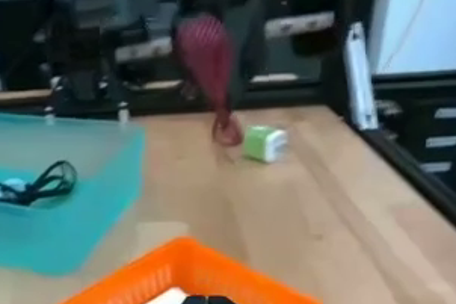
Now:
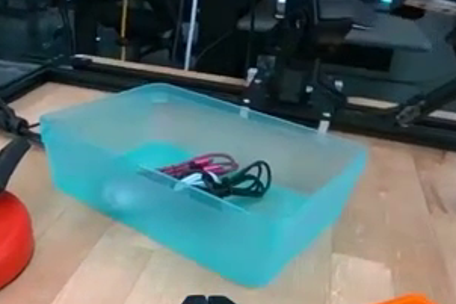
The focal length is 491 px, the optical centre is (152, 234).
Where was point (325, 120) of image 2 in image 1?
[123, 109]
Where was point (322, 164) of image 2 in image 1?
[114, 149]
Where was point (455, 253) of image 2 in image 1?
[240, 195]
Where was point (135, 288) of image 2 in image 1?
out of view
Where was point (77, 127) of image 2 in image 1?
out of view
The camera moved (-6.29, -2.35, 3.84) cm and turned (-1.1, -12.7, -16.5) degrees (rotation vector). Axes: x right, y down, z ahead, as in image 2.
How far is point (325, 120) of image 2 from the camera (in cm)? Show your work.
In image 1: (123, 109)
Lens distortion: small
Without the rotation = (123, 109) rotated by (1.1, 12.7, 16.5) degrees = (271, 109)
Disparity in x = 271 − 325 = -54 px
Pixels from centre = 271 − 152 = 119 px
Depth = (focal length × move right − pixels from centre × move ahead) / disparity = (491 × (-6.29) − 119 × 3.84) / (-54) = (-3088.39 − 456.96) / (-54) = -3545.35 / (-54) = 65.7 cm
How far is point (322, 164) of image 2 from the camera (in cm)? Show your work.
In image 1: (114, 149)
Lens distortion: small
Without the rotation = (114, 149) rotated by (1.1, 12.7, 16.5) degrees = (250, 147)
Disparity in x = 250 − 322 = -72 px
Pixels from centre = 250 − 152 = 98 px
Depth = (focal length × move right − pixels from centre × move ahead) / disparity = (491 × (-6.29) − 98 × 3.84) / (-72) = (-3088.39 − 376.32) / (-72) = -3464.71 / (-72) = 48.1 cm
